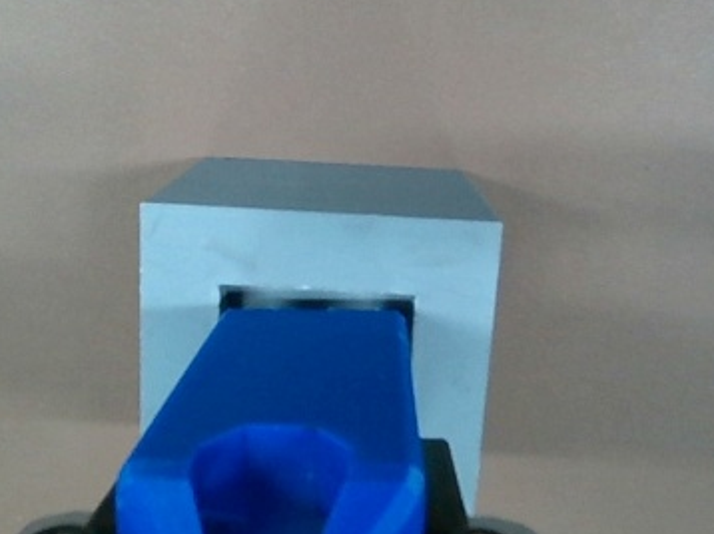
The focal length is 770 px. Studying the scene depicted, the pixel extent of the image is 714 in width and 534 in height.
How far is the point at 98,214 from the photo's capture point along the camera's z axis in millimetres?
268

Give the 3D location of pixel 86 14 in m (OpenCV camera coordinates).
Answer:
(-0.090, -0.084, 0.249)

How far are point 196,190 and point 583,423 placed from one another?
0.173 m

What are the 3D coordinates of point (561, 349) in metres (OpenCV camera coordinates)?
(0.074, 0.030, 0.284)

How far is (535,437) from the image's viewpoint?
29.3 centimetres

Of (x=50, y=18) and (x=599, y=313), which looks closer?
(x=50, y=18)

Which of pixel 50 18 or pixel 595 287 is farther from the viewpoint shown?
pixel 595 287

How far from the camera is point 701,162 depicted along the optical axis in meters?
0.265

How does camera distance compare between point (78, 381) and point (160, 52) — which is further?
point (78, 381)

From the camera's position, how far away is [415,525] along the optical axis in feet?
0.376

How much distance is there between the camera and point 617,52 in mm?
254

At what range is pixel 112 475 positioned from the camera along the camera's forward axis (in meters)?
0.296

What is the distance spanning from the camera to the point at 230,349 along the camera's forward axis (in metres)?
0.161

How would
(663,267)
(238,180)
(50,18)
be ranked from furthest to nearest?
(663,267) → (50,18) → (238,180)

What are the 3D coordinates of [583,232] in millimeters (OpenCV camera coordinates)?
(80, -13, 272)

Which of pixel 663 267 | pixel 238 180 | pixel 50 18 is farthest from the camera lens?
pixel 663 267

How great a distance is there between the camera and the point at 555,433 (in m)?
0.293

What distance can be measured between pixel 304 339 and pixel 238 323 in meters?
0.018

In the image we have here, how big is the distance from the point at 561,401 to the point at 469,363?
0.104 metres

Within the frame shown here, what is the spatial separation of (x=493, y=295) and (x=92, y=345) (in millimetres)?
158

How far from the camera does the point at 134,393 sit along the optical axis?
28.7cm

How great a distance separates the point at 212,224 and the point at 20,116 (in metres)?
0.115

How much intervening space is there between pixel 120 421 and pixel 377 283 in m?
0.144
